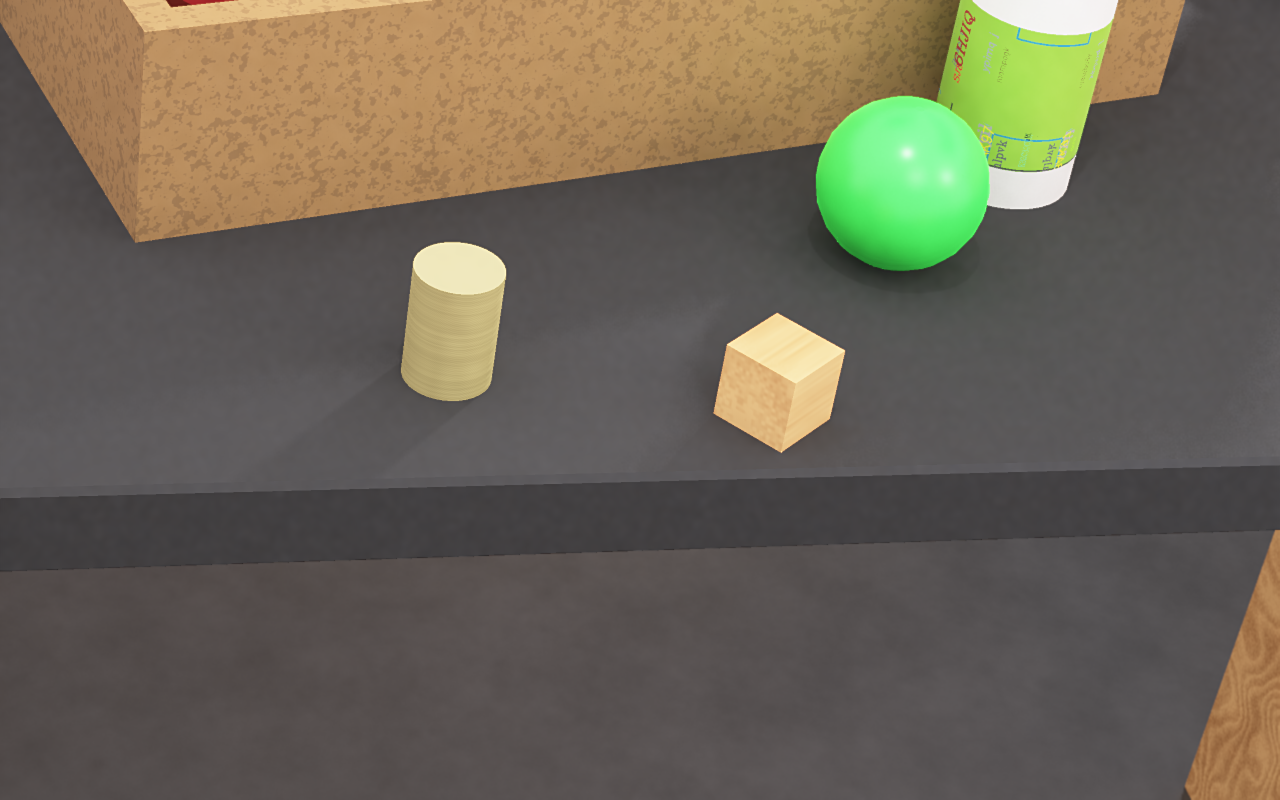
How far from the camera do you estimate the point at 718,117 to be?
0.960 metres

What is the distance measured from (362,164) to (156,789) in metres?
0.926

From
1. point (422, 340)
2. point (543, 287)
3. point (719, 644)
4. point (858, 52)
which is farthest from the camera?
point (719, 644)

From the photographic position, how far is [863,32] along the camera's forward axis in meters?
0.968

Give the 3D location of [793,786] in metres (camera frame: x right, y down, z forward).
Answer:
(0.100, 0.252, 1.829)

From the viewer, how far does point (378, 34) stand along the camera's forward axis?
87.4cm

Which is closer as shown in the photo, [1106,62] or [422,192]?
[422,192]

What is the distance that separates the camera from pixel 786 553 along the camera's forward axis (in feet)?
6.645

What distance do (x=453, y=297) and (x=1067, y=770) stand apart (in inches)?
45.44

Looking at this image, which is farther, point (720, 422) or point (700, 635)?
point (700, 635)

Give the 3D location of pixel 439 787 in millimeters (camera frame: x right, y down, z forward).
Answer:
(-127, 246, 1782)

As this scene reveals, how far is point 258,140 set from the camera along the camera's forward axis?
87.7cm

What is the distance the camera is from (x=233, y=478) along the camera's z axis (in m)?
0.790

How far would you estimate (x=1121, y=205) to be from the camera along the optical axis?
984 millimetres

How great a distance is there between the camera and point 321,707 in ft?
5.989

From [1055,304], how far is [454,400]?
0.215 meters

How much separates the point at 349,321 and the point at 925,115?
0.644ft
